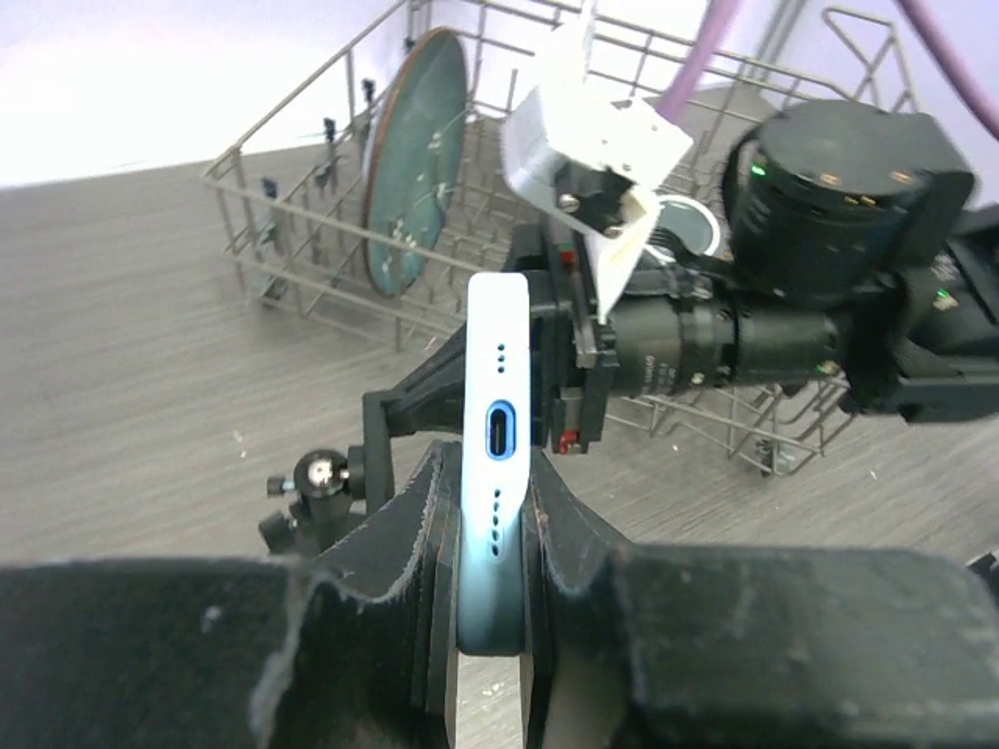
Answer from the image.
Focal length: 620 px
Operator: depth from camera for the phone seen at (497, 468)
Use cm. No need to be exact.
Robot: 11 cm
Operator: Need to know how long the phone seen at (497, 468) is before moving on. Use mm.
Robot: 69 mm
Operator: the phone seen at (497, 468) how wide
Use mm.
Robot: 12 mm
